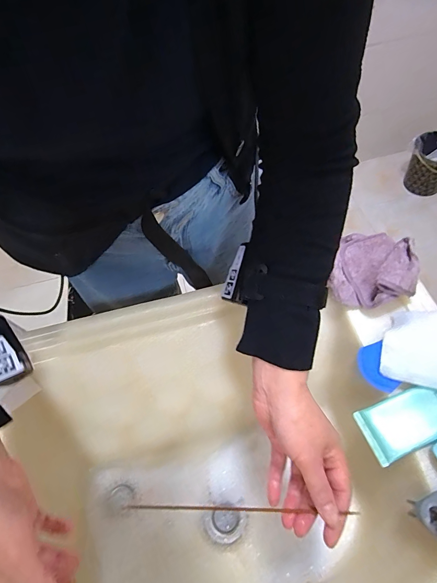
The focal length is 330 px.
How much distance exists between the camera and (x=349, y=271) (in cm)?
46.7

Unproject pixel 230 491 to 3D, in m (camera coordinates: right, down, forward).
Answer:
(0.018, 0.290, 0.497)

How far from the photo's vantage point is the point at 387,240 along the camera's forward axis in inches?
18.63

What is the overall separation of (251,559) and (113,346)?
0.341 meters

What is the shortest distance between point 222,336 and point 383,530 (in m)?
0.317

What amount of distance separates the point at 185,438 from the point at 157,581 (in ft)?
0.555

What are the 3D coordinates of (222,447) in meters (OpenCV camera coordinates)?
(0.007, 0.246, 0.537)

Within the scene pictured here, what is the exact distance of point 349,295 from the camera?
1.473 feet

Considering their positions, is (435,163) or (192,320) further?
(435,163)

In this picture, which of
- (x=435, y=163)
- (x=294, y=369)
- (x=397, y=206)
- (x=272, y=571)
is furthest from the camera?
(x=397, y=206)

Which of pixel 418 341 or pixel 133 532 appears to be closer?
pixel 418 341

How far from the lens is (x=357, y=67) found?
0.245 metres

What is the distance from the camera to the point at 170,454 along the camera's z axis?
535 mm

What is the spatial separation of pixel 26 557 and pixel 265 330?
0.886 ft

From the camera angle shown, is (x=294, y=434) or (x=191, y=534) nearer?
(x=294, y=434)

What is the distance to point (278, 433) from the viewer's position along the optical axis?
12.01 inches

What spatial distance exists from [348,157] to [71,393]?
453 millimetres

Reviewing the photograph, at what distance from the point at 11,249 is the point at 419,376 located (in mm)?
512

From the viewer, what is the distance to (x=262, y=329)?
0.314 metres

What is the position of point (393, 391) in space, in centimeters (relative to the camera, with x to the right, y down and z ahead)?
(21.3, 12.1, 39.8)

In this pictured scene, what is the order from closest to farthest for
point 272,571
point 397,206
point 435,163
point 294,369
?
point 294,369 < point 272,571 < point 435,163 < point 397,206

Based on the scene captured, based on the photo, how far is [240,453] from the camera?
0.527 meters

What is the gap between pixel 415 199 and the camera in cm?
153.9
